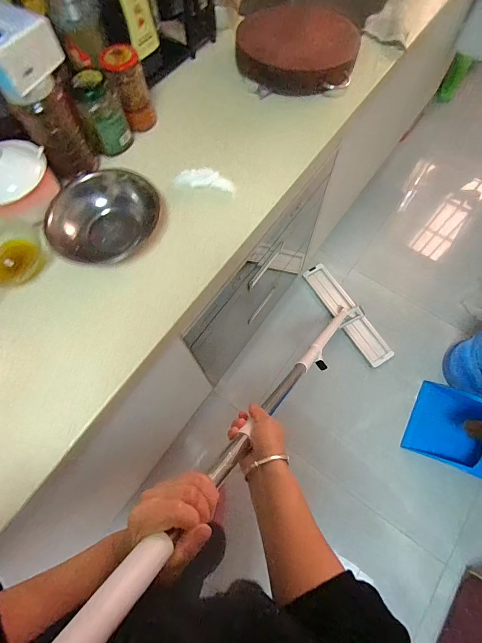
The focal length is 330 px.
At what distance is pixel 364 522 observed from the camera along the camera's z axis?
3.762 feet

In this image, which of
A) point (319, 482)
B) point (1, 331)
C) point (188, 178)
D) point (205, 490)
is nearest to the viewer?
point (205, 490)

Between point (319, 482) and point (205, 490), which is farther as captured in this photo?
point (319, 482)

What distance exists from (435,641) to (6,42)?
5.494 ft

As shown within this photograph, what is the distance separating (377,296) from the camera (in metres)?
1.43

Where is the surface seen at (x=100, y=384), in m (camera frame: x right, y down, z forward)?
(-0.207, 0.093, 0.488)

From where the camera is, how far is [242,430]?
1.527 feet

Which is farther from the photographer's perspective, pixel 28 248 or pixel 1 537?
pixel 28 248

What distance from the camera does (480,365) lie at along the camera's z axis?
3.636ft

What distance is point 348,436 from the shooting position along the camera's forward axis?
122.0 cm

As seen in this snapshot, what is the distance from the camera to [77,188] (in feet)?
1.80

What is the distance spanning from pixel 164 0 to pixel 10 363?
0.73 m

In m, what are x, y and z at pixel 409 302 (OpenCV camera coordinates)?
(0.703, -0.078, 1.386)

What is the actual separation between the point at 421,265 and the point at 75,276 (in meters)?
1.45

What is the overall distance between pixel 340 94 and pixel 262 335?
85.5cm

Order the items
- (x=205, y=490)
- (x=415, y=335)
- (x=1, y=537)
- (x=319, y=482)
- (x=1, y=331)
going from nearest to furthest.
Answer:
1. (x=205, y=490)
2. (x=1, y=537)
3. (x=1, y=331)
4. (x=319, y=482)
5. (x=415, y=335)

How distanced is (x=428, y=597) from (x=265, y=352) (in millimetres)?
946

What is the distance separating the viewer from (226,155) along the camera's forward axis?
0.64 meters

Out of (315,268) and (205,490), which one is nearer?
(205,490)

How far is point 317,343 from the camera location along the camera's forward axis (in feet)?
2.86

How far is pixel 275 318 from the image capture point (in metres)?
1.35

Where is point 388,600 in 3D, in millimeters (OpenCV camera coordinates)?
(472, 888, 1056)

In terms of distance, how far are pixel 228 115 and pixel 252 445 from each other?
2.062ft
